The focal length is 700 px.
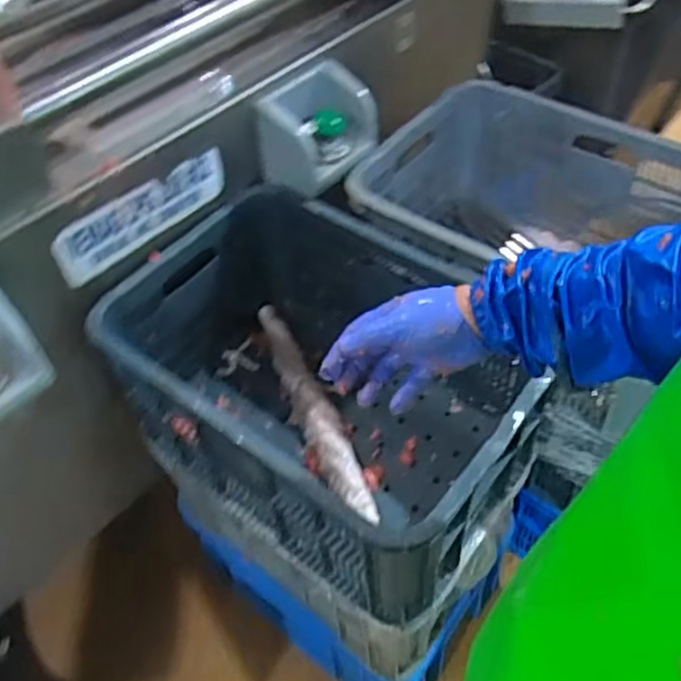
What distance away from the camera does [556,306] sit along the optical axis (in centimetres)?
50.8

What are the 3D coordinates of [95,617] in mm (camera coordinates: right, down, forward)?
(-463, 521, 1341)

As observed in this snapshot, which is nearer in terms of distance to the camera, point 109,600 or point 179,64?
point 179,64

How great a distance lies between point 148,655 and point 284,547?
0.64m

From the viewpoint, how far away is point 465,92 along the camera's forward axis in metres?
1.11

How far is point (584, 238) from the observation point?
1.28 m

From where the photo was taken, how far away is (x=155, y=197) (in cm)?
90.6

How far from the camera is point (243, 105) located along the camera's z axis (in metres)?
0.94

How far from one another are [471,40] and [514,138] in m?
0.21

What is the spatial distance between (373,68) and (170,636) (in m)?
1.14

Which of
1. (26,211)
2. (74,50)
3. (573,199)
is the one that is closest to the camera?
(26,211)

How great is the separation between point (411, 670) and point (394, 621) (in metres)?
0.25

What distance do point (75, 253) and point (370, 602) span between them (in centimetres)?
56.8

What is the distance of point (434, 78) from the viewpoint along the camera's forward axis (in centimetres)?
125.9

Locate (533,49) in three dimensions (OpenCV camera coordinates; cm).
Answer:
(45.6, -69.1, 163.5)

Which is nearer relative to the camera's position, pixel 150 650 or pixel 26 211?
pixel 26 211

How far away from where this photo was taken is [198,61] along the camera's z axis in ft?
3.27

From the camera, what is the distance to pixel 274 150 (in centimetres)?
98.6

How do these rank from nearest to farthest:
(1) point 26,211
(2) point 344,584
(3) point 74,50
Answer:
1. (1) point 26,211
2. (2) point 344,584
3. (3) point 74,50

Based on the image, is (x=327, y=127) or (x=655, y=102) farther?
(x=655, y=102)

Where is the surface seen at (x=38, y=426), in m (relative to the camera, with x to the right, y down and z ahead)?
(-0.417, 0.117, 0.968)

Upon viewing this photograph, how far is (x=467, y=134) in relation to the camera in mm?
1185

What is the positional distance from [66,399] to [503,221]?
84.6 cm
